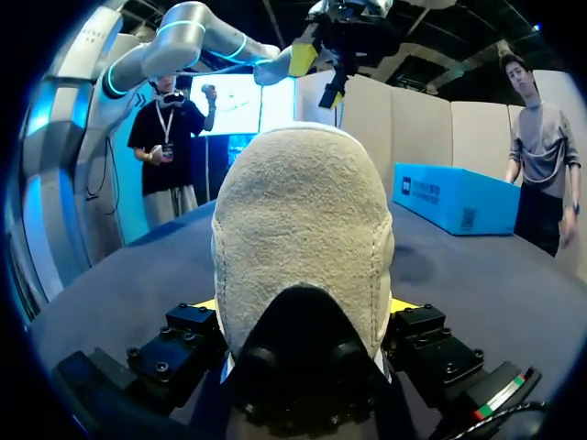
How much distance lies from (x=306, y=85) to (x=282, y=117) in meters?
0.454

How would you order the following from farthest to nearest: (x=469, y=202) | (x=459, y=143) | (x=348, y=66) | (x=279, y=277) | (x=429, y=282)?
(x=459, y=143) → (x=469, y=202) → (x=348, y=66) → (x=429, y=282) → (x=279, y=277)

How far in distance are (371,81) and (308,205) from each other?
2.178 metres

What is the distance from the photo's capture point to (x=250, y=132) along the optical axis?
161.9 centimetres

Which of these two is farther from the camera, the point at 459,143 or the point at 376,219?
the point at 459,143

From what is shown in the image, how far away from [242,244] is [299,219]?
0.024 m

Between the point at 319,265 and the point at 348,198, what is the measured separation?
1.09 inches

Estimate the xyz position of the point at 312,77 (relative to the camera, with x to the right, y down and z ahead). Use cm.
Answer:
(6.0, -150.9, 154.3)

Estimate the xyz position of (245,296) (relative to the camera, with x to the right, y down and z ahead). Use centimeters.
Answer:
(-2.3, 2.7, 6.7)

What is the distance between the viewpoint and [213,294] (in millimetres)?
162

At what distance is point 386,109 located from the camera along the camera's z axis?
64.54 inches

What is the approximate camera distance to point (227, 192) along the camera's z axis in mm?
76

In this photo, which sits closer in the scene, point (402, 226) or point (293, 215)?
point (293, 215)

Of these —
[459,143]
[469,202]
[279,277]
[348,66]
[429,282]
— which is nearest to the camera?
[279,277]

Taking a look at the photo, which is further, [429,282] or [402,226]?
[402,226]

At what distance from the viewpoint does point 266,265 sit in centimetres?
6.8

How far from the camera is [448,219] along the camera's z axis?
1.120 ft

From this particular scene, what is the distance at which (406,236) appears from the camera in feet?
1.058

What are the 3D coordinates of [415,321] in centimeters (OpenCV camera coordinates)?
(4.9, 4.3, 6.8)

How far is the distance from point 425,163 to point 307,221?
223.9cm

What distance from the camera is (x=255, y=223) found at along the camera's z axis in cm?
7.1

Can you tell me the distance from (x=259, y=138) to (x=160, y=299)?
0.177 meters

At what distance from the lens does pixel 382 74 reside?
142.78 inches
